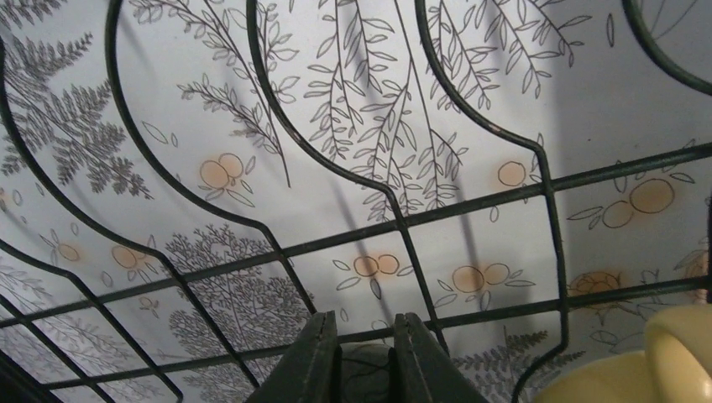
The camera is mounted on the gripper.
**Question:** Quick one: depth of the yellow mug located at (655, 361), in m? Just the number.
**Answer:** 0.083

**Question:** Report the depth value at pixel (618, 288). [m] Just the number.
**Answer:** 0.125

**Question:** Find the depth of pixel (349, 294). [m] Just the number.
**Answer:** 0.141

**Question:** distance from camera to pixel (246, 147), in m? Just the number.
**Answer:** 0.114

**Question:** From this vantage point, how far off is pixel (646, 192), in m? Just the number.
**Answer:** 0.107

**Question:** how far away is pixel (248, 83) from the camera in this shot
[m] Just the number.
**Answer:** 0.104

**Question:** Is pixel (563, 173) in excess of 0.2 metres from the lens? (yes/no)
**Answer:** no

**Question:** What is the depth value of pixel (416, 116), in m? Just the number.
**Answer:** 0.103

